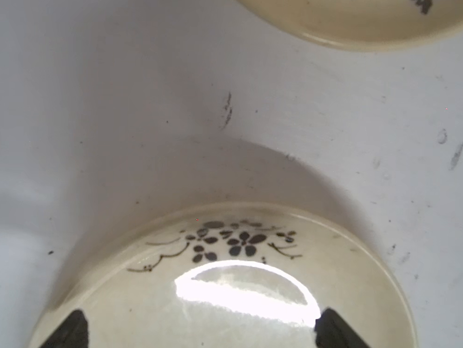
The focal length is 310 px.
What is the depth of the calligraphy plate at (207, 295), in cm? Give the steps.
True size ≈ 15.3 cm
Opposite edges: (41, 317), (411, 317)
Apparent size = 411 − 41 = 370 px
Distance = focal length × true size / apparent size = 310 × 15.3 / 370 = 12.8 cm
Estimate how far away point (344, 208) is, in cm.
12.6
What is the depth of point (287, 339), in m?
0.136
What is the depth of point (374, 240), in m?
0.130
